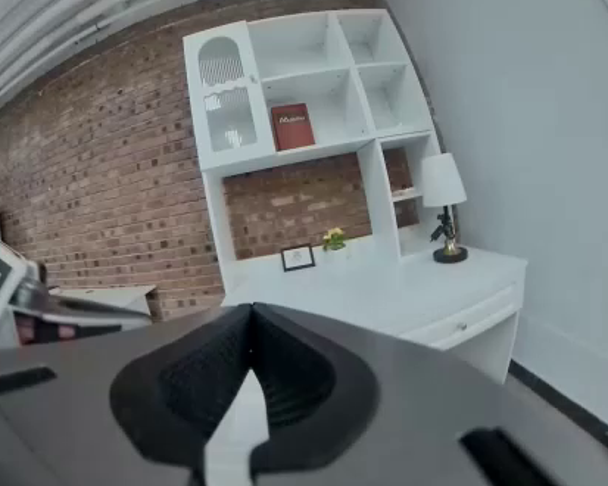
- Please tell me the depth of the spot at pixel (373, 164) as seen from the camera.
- roughly 94.0 cm
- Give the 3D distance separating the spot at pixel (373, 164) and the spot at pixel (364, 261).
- roughly 43.5 cm
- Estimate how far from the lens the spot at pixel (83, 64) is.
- roughly 77.8 cm
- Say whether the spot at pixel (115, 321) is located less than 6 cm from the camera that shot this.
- no
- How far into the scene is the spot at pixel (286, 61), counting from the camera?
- roughly 93.8 cm
